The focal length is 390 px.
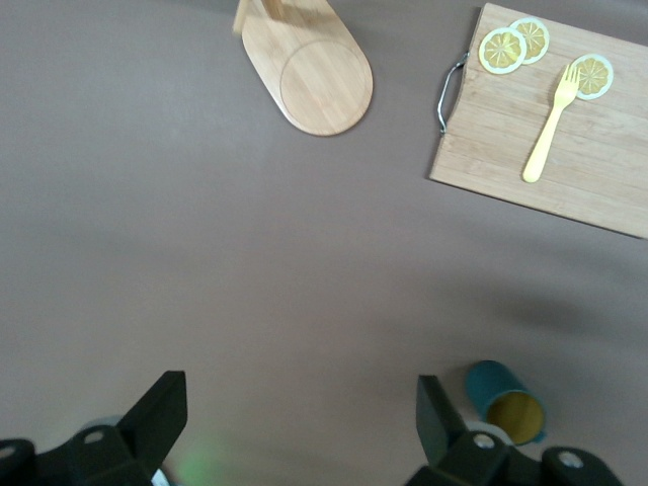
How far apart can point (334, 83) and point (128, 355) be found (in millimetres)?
528

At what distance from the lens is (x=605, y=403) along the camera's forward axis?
0.607 meters

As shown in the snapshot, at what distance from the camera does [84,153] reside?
58.1 cm

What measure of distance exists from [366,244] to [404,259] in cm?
6.2

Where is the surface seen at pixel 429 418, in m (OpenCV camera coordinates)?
(0.034, 0.057, 0.130)

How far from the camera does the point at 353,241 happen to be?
23.02 inches

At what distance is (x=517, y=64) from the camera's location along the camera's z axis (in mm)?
518

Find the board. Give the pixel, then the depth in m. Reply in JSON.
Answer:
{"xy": [596, 171], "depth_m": 0.541}

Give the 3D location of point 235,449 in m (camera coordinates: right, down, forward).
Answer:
(-0.152, 0.334, 0.644)

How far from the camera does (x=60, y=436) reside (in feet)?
2.150

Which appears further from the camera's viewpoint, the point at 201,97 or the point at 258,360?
the point at 258,360

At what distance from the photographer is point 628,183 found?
1.780ft

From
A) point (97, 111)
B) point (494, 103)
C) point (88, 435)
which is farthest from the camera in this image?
point (97, 111)

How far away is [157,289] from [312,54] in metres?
0.417

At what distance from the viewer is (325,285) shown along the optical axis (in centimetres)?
59.7

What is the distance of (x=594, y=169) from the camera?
1.773ft

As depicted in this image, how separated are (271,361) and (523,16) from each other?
0.606m

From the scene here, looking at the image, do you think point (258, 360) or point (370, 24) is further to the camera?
point (258, 360)
